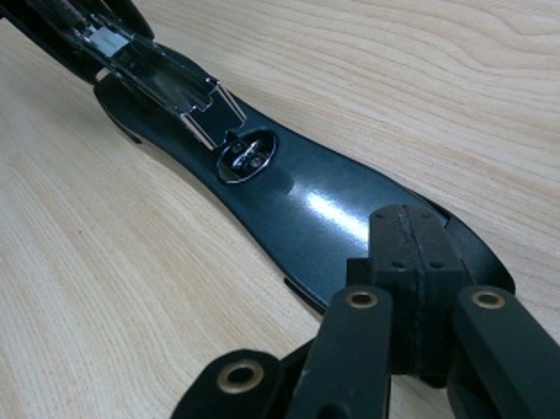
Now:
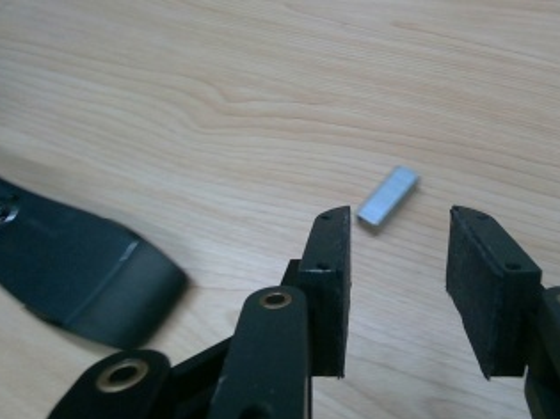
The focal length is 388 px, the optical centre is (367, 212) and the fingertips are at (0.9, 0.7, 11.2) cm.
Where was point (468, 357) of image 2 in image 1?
out of view
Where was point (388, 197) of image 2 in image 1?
out of view
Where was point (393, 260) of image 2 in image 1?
out of view
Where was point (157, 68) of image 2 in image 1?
out of view
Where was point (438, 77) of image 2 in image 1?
out of view
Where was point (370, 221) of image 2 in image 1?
out of view
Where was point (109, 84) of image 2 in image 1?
[350, 10]
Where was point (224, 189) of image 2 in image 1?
[537, 152]
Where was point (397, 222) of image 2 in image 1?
out of view
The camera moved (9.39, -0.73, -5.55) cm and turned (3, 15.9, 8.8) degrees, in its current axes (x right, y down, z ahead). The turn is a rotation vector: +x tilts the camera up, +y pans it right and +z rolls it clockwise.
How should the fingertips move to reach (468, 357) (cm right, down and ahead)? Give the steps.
Same point in image 1: out of view, so can't triangulate
Depth ~ 14.8 cm
Right of the camera = (x - centre x) * depth / focal length = (468 - 367) * 14.8 / 388 = 3.9 cm
Down from the camera = (y - centre y) * depth / focal length = (357 - 212) * 14.8 / 388 = 5.5 cm
Offset = (right, down, depth) - fingertips = (3.9, 5.5, 14.8) - (0.9, 0.7, 11.2) = (3.0, 4.8, 3.6) cm
Is that point where the fingertips would close? no
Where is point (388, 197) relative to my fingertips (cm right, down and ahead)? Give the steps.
Same point in image 1: out of view, so can't triangulate
Depth ~ 18.2 cm
Right of the camera = (x - centre x) * depth / focal length = (388 - 367) * 18.2 / 388 = 1.0 cm
Down from the camera = (y - centre y) * depth / focal length = (197 - 212) * 18.2 / 388 = -0.7 cm
Offset = (right, down, depth) - fingertips = (1.0, -0.7, 18.2) - (0.9, 0.7, 11.2) = (0.1, -1.4, 7.0) cm
Is that point where the fingertips would close? no
